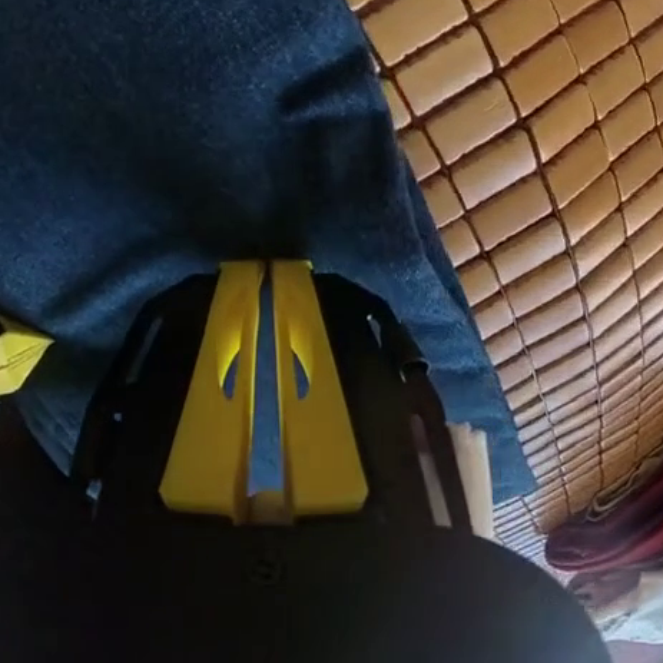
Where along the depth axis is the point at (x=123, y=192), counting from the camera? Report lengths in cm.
~12.2 centimetres
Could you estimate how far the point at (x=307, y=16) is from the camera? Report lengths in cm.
~9.5 centimetres
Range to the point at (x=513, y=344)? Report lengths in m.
~0.208 metres
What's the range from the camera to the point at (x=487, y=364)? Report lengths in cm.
~19.0 centimetres
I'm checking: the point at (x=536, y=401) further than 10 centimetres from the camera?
yes
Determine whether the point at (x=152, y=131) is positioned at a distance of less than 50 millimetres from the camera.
no
